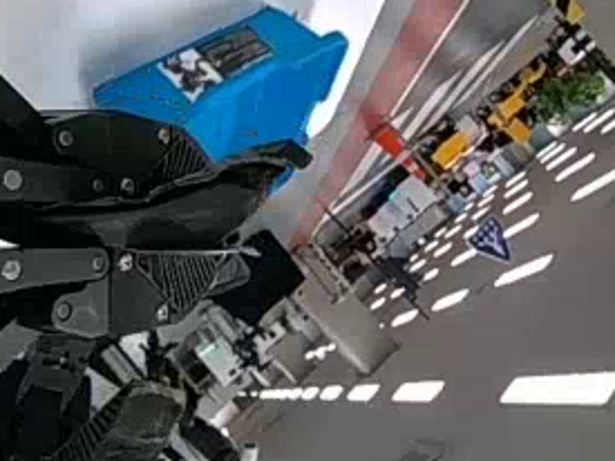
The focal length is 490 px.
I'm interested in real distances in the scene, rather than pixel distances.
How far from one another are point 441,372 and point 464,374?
0.445 meters

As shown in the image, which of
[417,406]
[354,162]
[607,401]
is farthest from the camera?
[354,162]

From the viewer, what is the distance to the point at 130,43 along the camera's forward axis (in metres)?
0.381

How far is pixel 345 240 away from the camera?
906.9 centimetres

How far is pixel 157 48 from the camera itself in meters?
0.403

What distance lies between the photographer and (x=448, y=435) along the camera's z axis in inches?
153.65

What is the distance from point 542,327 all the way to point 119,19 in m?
4.610

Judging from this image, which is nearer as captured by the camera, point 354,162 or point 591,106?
point 354,162

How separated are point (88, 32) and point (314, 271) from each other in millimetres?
7312

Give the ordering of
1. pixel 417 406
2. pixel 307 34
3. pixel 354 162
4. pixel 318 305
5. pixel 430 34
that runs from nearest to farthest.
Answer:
1. pixel 307 34
2. pixel 430 34
3. pixel 417 406
4. pixel 354 162
5. pixel 318 305

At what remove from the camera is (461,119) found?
8.225 m

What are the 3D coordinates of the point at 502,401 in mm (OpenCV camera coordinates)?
(1549, 1368, 3691)

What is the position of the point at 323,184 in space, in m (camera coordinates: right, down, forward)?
(0.187, -0.503, 5.315)

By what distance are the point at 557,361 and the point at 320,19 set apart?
3.814 metres

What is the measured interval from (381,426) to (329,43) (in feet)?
17.158

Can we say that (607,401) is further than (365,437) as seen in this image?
No

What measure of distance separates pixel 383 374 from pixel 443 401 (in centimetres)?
192.4

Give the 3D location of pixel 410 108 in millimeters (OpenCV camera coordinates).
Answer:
(1129, -1336, 5175)

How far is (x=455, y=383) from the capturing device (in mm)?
4606

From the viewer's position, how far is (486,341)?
4.886m

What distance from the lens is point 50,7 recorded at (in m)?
0.311

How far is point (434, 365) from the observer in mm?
5333

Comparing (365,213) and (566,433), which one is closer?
(566,433)
